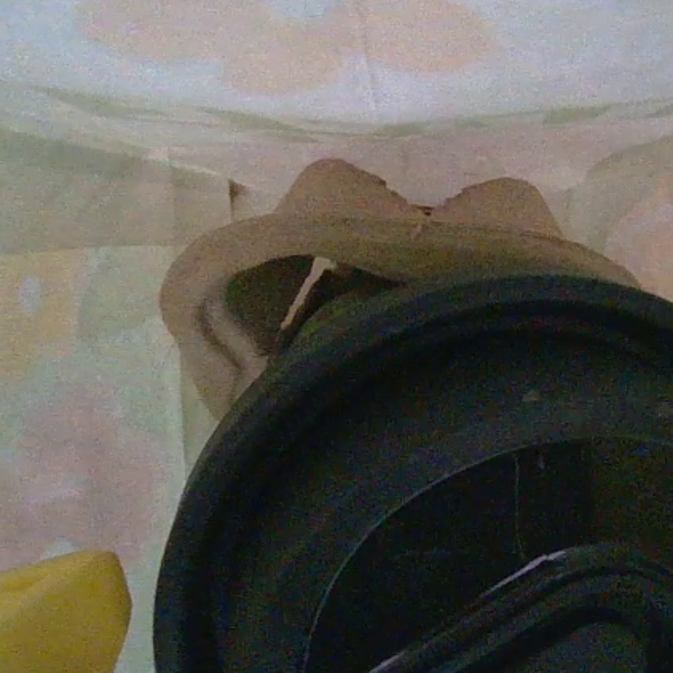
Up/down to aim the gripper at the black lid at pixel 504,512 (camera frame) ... Up
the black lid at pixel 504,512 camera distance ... 0.072 metres
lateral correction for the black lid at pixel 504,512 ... Right 0.007 metres
